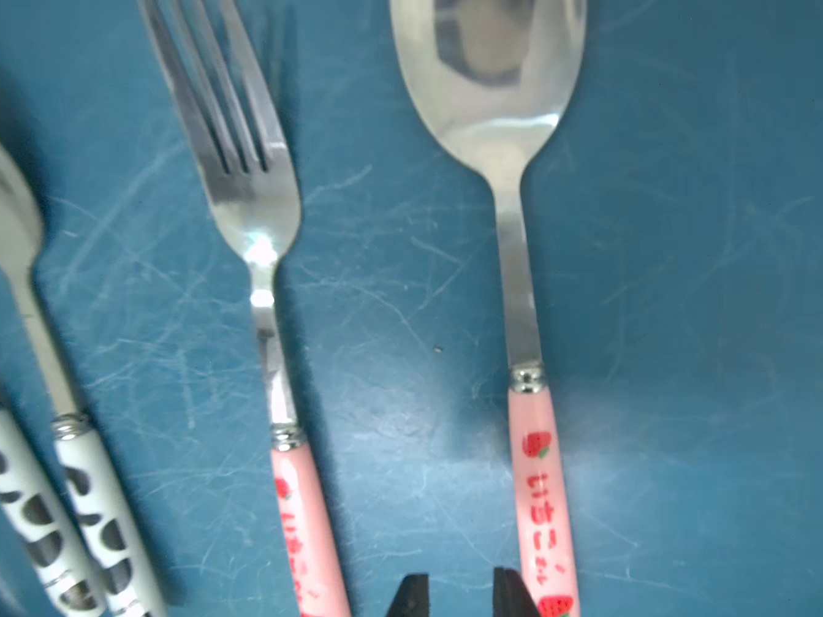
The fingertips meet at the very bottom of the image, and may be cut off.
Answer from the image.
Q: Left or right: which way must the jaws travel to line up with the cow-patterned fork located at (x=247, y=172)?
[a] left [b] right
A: [a] left
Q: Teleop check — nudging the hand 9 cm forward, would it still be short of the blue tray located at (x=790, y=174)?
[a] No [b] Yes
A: [a] No
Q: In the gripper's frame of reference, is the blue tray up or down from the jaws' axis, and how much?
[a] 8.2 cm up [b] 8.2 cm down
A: [a] 8.2 cm up
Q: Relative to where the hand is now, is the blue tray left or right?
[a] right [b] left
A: [a] right
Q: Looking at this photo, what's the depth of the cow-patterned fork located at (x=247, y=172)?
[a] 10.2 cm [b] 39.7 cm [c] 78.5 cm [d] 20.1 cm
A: [a] 10.2 cm
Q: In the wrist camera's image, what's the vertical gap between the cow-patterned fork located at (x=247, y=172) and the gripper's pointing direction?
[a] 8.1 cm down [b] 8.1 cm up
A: [b] 8.1 cm up
